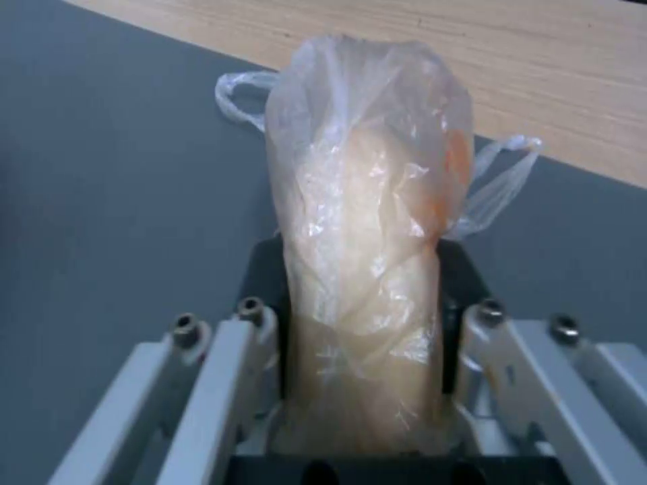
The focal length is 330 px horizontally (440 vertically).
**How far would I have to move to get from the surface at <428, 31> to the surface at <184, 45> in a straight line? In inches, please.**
Roughly 7.2 inches

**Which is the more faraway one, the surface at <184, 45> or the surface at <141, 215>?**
The surface at <184, 45>

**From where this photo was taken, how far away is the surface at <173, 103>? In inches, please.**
Roughly 7.6 inches

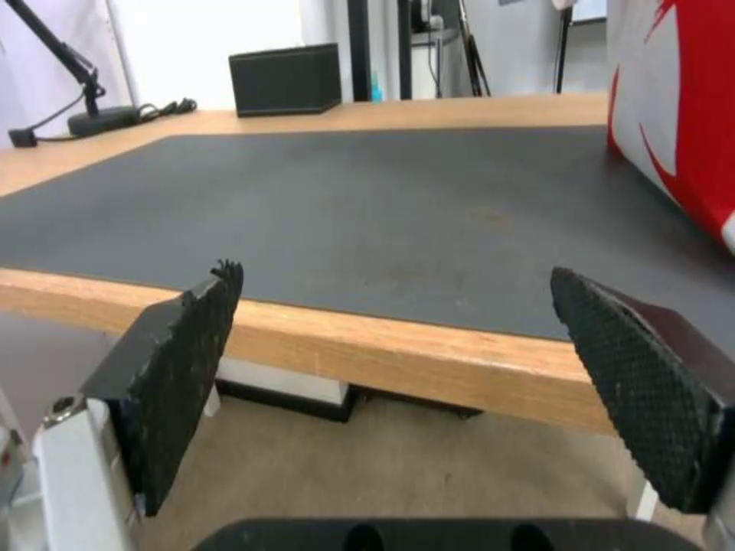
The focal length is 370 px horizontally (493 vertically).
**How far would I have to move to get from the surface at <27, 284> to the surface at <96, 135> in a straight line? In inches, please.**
Roughly 25.2 inches

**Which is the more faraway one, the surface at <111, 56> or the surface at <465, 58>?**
The surface at <465, 58>

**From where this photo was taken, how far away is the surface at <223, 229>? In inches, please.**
Roughly 13.5 inches

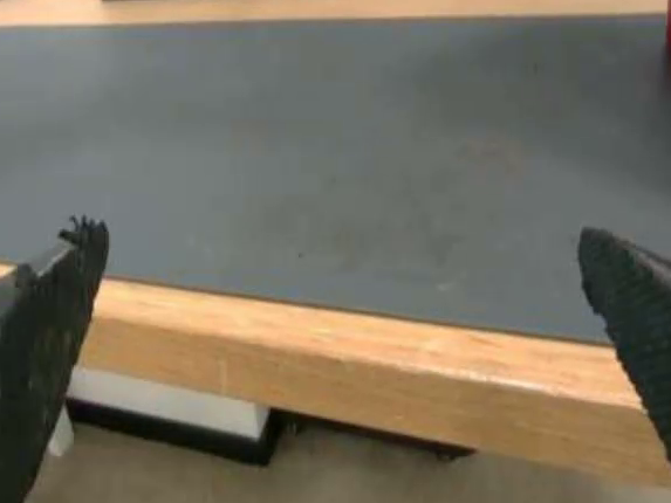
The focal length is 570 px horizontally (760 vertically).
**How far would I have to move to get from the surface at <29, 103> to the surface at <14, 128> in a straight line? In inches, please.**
Roughly 1.8 inches

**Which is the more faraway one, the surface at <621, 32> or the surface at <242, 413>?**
The surface at <242, 413>

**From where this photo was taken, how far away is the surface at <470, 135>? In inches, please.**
Roughly 13.5 inches

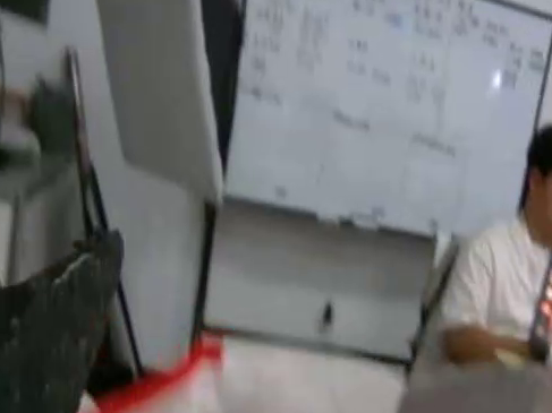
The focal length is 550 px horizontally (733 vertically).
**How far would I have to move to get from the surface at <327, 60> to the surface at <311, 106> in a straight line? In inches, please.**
Roughly 6.9 inches

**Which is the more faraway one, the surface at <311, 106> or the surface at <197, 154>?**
The surface at <311, 106>

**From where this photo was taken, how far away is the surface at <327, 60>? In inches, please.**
Roughly 101.9 inches

